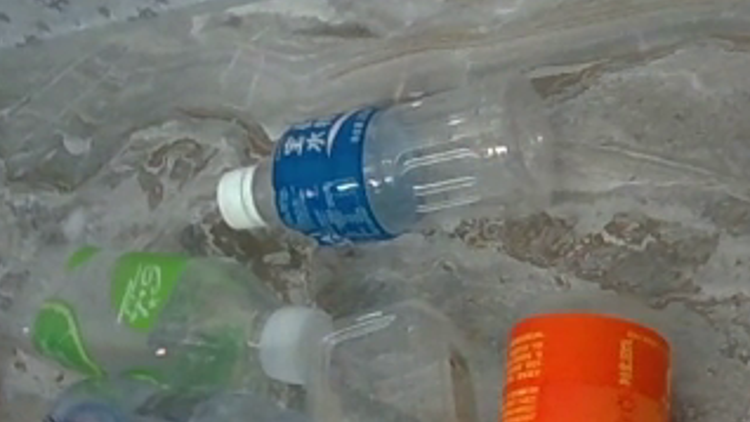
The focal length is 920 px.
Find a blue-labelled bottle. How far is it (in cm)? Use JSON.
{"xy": [392, 168], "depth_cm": 40.3}
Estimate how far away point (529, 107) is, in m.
0.417
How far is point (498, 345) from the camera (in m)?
0.390
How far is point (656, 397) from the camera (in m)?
0.308
